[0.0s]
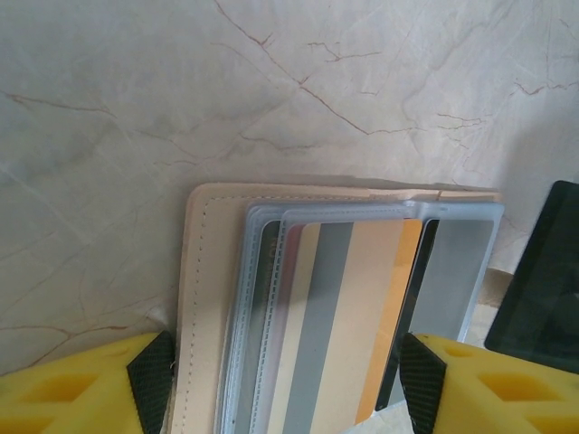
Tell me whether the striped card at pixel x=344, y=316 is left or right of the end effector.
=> right
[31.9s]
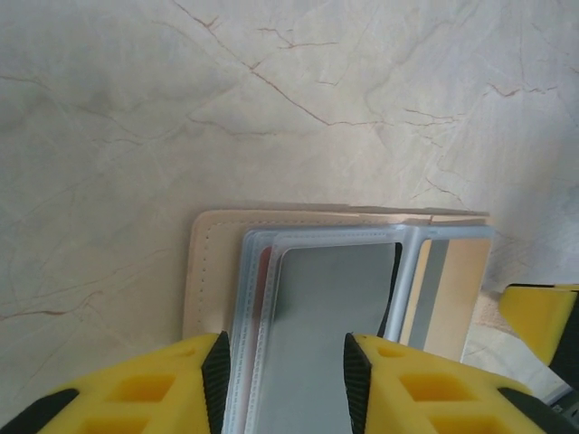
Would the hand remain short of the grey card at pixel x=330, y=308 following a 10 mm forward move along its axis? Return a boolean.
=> true
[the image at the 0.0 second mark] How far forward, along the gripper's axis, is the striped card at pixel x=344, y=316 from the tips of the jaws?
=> 26 mm
